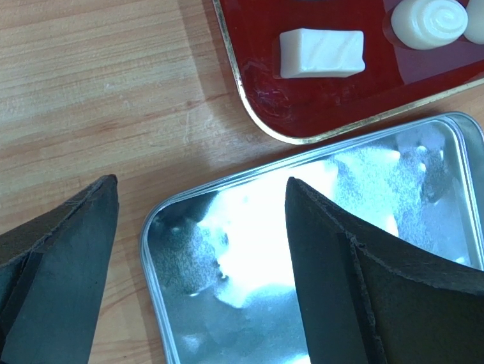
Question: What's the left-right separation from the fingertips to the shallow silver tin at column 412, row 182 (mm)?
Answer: Right 110 millimetres

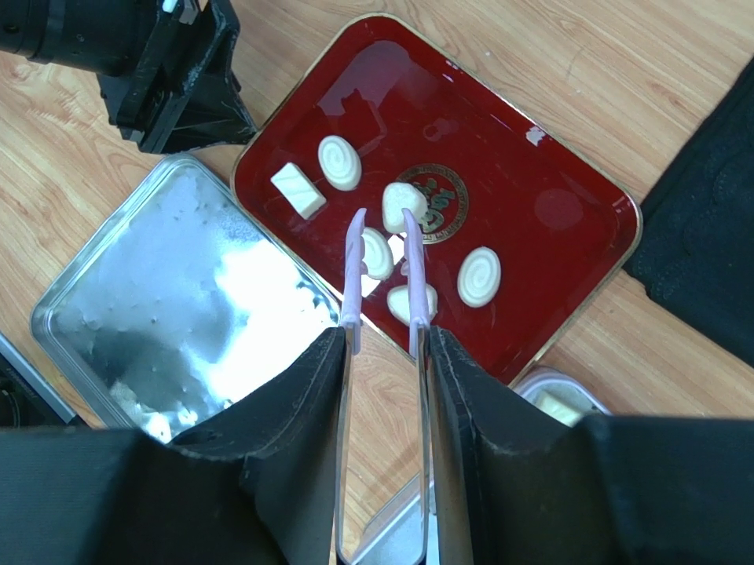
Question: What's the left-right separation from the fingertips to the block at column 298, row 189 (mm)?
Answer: Left 59 millimetres

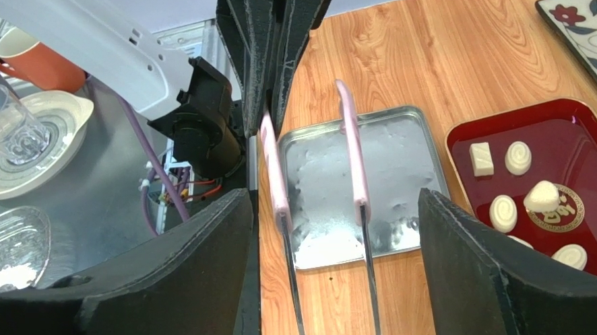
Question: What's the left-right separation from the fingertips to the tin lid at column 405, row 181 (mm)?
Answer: Right 80 millimetres

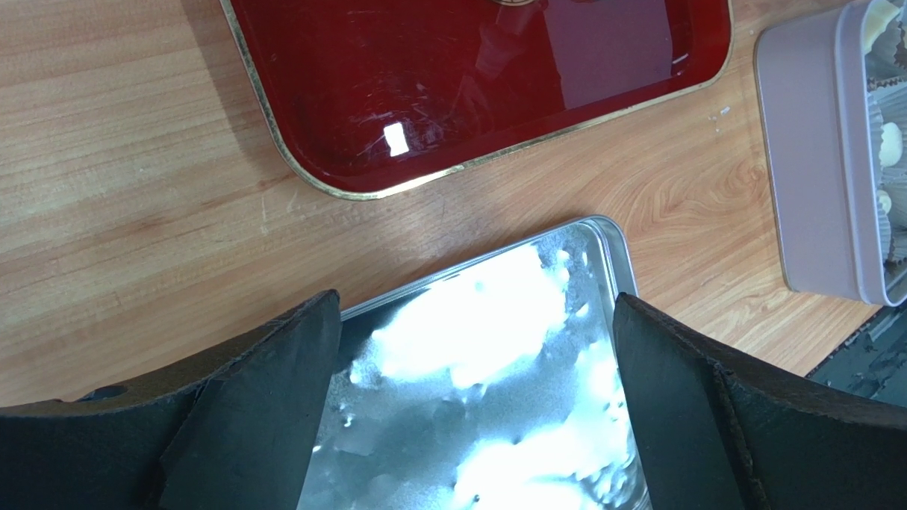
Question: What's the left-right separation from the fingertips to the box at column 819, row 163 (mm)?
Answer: Right 202 millimetres

